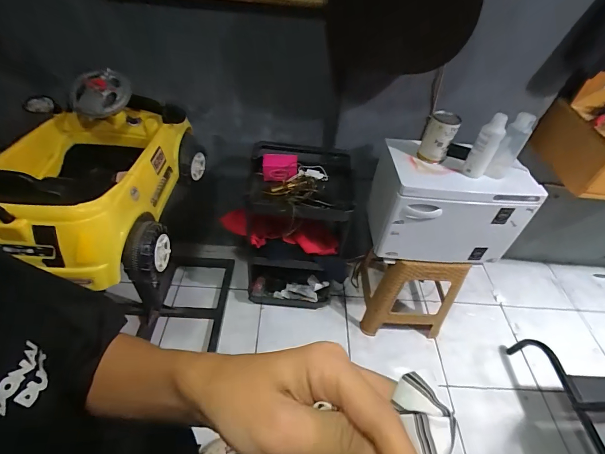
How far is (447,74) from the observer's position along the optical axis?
1.163 m

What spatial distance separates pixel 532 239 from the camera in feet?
5.709

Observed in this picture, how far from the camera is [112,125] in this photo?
0.994 m

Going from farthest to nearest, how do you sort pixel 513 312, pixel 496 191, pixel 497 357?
pixel 513 312 → pixel 497 357 → pixel 496 191

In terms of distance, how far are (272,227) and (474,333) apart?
1.062 meters

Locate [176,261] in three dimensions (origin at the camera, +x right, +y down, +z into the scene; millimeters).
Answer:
(-634, 174, 1627)

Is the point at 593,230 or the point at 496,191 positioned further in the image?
the point at 593,230

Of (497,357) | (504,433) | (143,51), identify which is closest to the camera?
(143,51)

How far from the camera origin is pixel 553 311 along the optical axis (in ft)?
5.315

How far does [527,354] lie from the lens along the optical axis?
141.8 centimetres

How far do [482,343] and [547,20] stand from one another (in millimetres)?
1260

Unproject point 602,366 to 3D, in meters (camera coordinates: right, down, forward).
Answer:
(1.271, 0.590, 1.370)

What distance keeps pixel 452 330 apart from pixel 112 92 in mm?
1623

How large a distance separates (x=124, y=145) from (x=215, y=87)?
0.478 metres

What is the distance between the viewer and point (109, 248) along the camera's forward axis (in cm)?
71.4

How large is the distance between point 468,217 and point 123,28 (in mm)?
1236

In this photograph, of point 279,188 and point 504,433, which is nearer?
point 279,188

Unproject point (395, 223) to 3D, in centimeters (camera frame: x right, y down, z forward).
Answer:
(29.8, -1.0, 103.8)

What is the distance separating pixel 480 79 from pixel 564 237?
3.573 feet

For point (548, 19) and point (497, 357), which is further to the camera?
point (497, 357)

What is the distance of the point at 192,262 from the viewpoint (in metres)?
1.635

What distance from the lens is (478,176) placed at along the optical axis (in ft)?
3.298

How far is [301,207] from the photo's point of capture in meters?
1.058
